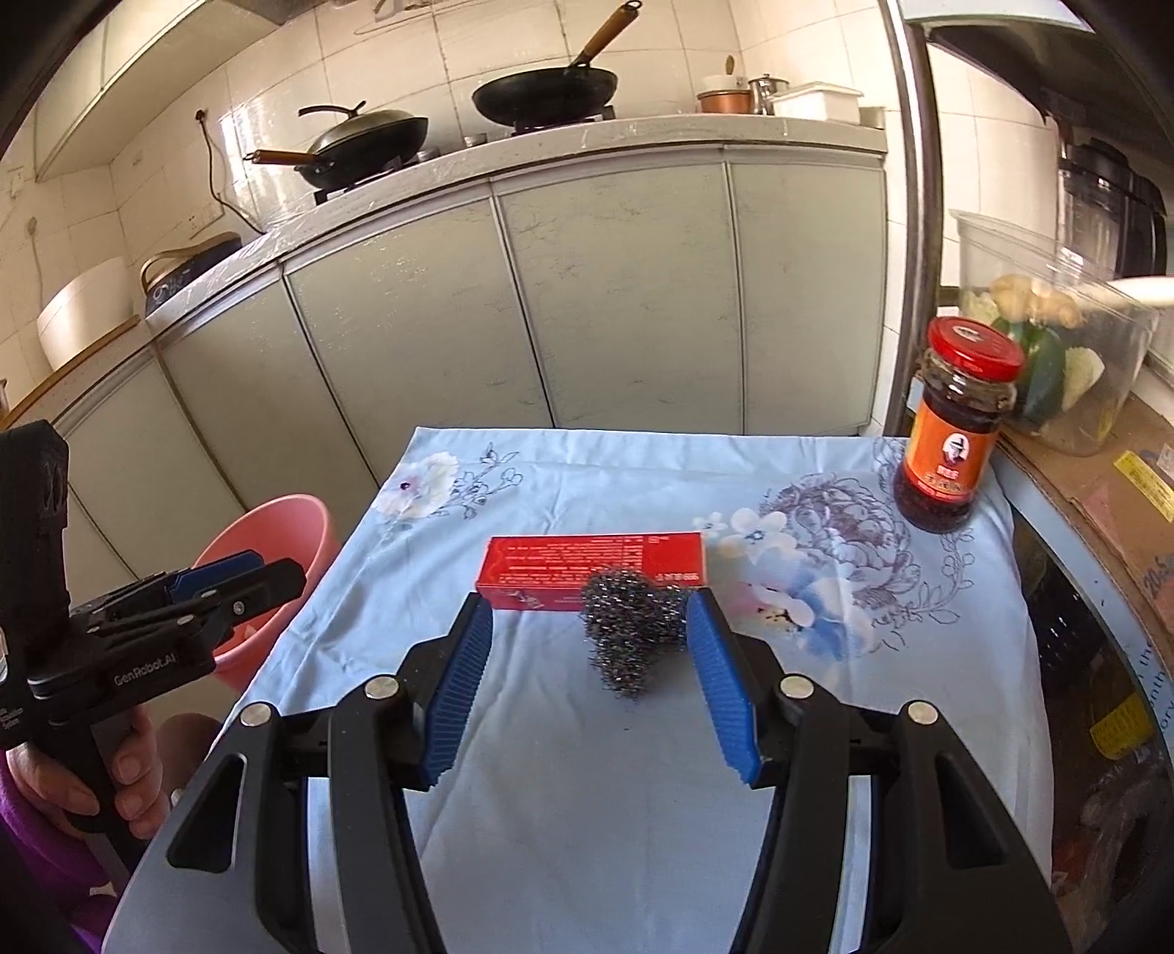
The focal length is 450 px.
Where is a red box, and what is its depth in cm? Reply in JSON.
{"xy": [523, 571], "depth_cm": 26.8}
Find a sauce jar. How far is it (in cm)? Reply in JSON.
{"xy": [931, 492], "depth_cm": 23.2}
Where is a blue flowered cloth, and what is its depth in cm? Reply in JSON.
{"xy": [588, 820], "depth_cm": 17.0}
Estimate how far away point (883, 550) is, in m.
0.251
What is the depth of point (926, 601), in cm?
21.4
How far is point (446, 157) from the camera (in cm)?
53.8
